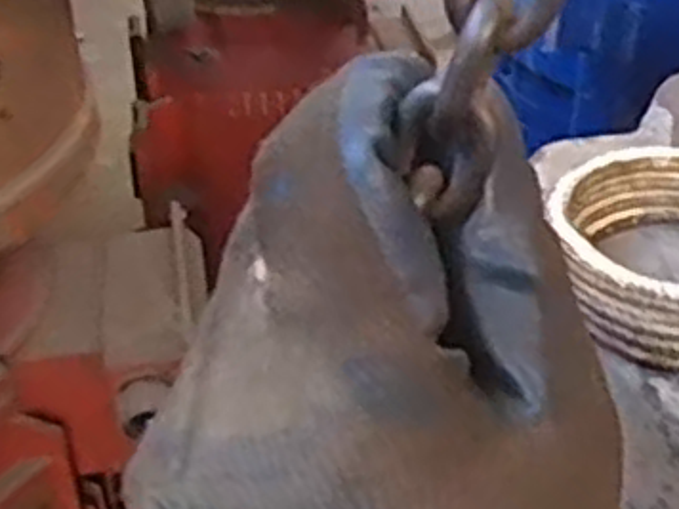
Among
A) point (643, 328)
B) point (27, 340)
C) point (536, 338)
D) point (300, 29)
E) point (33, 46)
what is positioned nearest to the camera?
point (536, 338)

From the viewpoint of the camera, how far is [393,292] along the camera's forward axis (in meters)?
0.178

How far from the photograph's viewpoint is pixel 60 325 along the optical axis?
0.713 m

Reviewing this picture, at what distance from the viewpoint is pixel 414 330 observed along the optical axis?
178 mm

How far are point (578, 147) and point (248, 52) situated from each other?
70.6 cm

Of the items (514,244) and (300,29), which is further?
(300,29)

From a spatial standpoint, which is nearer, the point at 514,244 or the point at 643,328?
the point at 514,244

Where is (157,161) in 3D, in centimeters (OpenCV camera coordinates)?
(-19.1, -9.8, 114.5)

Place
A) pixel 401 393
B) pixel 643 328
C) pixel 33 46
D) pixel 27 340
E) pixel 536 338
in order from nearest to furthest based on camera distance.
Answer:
pixel 401 393 → pixel 536 338 → pixel 643 328 → pixel 33 46 → pixel 27 340

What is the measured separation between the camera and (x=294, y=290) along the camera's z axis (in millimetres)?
180

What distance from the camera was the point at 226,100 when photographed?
1.077m

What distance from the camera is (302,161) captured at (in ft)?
0.607

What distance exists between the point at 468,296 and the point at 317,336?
0.124 ft

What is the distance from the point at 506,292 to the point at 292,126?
0.051 meters

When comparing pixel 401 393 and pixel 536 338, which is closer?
pixel 401 393

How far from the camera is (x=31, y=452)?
0.737 metres

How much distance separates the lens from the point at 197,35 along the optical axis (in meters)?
1.053

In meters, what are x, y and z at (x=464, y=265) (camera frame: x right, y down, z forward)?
(0.024, 0.002, 0.204)

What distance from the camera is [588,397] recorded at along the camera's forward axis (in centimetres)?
20.1

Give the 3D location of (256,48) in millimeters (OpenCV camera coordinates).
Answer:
(-80, -200, 1057)

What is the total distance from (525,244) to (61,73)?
490 mm

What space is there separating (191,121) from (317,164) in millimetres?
936
